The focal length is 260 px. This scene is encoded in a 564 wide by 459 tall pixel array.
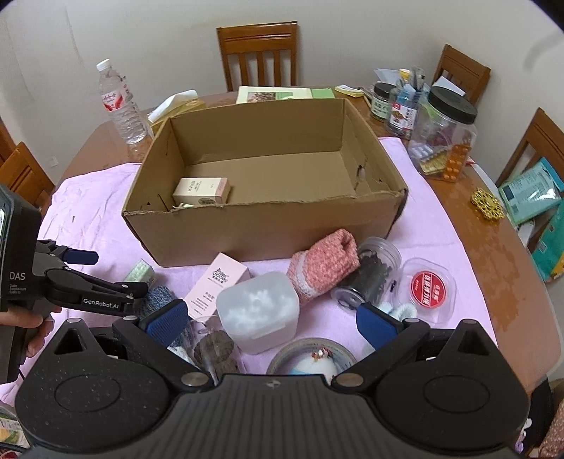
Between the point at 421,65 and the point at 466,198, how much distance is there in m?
1.274

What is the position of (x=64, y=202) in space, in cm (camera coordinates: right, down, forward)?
(-44.8, -8.7, 42.9)

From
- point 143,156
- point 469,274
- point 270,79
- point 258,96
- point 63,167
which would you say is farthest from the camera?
point 63,167

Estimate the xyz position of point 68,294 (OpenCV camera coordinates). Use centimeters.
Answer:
(-17.5, 4.4, 17.1)

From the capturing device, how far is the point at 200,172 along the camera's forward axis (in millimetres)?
433

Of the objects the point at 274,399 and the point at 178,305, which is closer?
the point at 274,399

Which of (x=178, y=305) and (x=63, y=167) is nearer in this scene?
(x=178, y=305)

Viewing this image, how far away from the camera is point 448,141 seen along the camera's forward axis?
342mm

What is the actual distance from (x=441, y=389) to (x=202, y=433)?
5.4 cm

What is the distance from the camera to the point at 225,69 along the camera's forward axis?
109.9cm

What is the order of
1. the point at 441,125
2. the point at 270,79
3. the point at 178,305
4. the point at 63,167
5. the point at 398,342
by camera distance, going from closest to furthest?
1. the point at 398,342
2. the point at 178,305
3. the point at 441,125
4. the point at 270,79
5. the point at 63,167

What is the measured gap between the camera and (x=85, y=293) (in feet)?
0.599

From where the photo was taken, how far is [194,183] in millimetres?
381

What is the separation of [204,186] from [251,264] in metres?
0.145

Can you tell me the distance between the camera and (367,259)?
26.3 centimetres

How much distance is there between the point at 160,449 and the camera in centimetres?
3.2

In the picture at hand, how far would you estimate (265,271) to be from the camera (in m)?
0.315

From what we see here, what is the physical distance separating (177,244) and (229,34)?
1.218 m

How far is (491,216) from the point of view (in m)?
0.334

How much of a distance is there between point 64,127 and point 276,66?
1437 mm

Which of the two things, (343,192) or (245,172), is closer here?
(343,192)

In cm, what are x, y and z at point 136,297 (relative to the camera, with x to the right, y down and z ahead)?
(-14.6, 5.8, 25.1)

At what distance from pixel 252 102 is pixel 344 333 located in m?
0.345
